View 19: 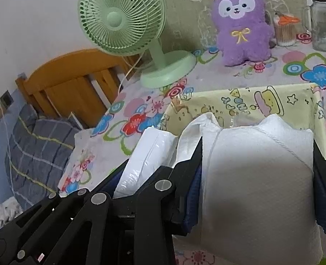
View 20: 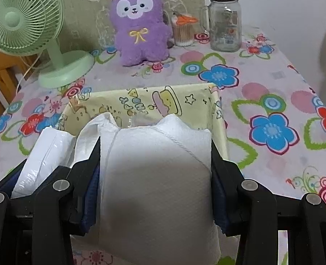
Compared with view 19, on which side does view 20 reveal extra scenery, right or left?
right
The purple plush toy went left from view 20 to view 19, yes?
no
